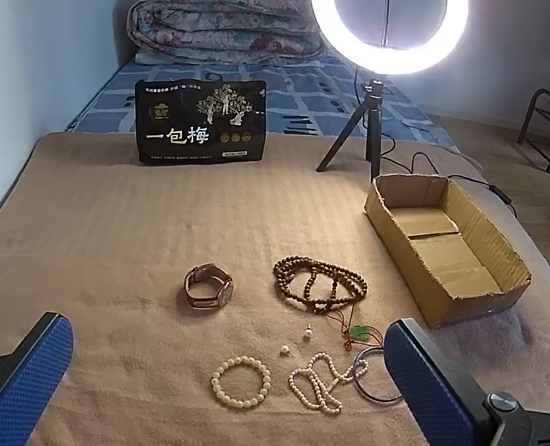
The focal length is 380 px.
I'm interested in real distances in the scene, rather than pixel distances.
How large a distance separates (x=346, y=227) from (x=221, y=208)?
0.653 ft

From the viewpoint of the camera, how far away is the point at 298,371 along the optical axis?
384mm

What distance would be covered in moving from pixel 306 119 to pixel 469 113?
63.46 inches

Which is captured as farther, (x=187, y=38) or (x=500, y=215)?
(x=187, y=38)

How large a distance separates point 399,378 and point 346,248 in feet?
1.474

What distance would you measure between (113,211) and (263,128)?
1.021 feet

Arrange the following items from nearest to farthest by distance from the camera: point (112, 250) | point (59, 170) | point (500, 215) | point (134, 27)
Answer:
point (112, 250) → point (59, 170) → point (500, 215) → point (134, 27)

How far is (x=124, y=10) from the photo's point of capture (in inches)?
45.55

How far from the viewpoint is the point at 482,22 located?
1654mm

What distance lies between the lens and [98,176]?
2.030ft

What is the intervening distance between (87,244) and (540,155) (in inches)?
91.65

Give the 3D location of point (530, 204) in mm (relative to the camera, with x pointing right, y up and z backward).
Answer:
(1125, 69, -1373)

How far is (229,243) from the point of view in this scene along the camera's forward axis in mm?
529

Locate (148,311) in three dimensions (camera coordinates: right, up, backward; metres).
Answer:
(-0.148, -0.106, -0.420)

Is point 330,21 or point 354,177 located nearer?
point 330,21

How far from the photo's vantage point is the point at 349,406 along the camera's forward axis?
1.175ft

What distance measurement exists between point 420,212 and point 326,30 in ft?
1.124

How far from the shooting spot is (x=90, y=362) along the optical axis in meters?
0.354

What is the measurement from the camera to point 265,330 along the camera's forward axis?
1.386 feet

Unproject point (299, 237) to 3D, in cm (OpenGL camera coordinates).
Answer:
(3.7, -2.1, -55.7)

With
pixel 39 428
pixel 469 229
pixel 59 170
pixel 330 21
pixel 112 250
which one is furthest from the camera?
pixel 59 170

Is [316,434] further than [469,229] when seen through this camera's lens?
No

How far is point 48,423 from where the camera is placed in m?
0.289
